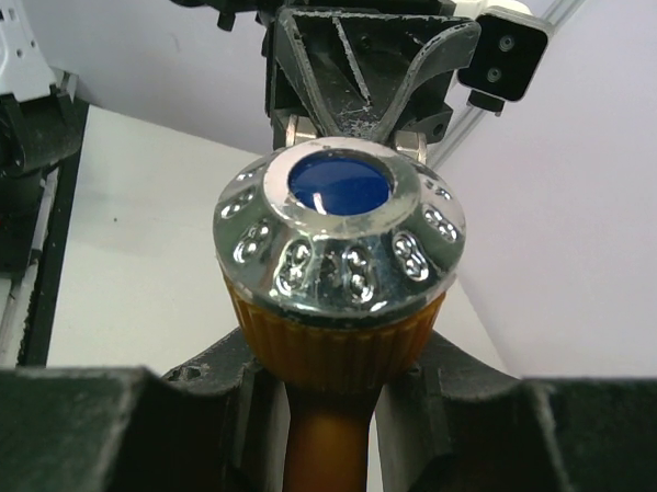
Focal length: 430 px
Please report the distance between the lens and the spot at <337, 340>. Answer in mm. No need to be exact.

approximately 69 mm

checking depth order, point <433, 226> or point <553, 258> nearer the camera?

point <433, 226>

Relative to the camera, is point <77, 146> farther off than point <256, 83>?

no

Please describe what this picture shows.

The picture shows a close view of an object with a shiny silver top, a blue circular center and an orange-brown ribbed lower part between dark gripper fingers, with black mechanical parts and pale surfaces behind it.

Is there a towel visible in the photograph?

No, there is none.

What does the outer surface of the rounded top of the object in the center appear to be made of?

It appears to be made of shiny, chrome-like metal.

Between the chrome cap at <339, 236> and point <553, 258>, what's the distance? Answer in mm. No need to be exact.

approximately 773 mm

